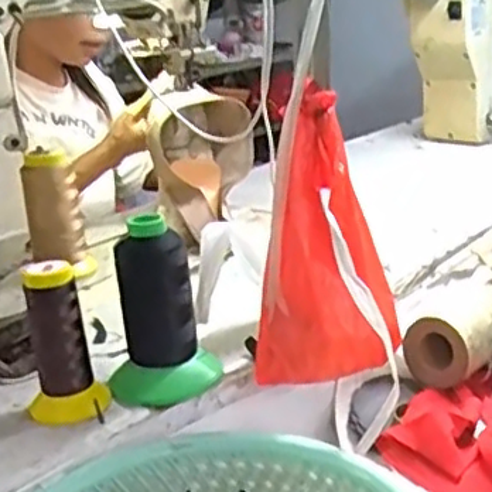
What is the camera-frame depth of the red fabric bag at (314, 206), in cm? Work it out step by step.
Edges: (310, 78), (277, 385)
Real size parallel to the image plane ≈ 23.2 cm
Size in pixels = √((310 − 277)² + (385 − 78)²) = 309 px
Focal length ≈ 800 px
Depth = focal length × real size ÷ size in pixels = 800 × 23.2 ÷ 309 = 60.1 cm
